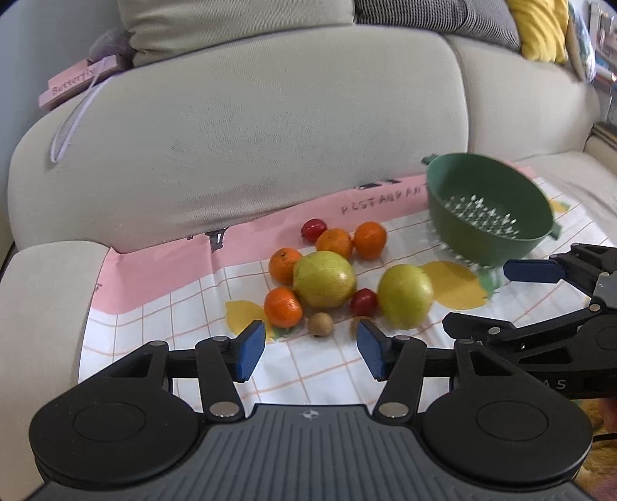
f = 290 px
Operator: How broad is the pear at pixel <324, 277>?
Robot: Approx. 0.067 m.
Operator: Does the tangerine at pixel <281, 305> fit in 0.07 m of space side to side?
Robot: Yes.
Operator: Give the depth of the pear at pixel <324, 277> relative to the camera.
Robot: Approx. 0.293 m.
Operator: Which has the lower depth value, the green colander at pixel <487, 211> or the tangerine at pixel <281, 305>?
Robot: The tangerine.
Operator: In the actual world, the tangerine at pixel <281, 305> is how far from the green colander at pixel <487, 211>?
Robot: Approx. 0.366 m.
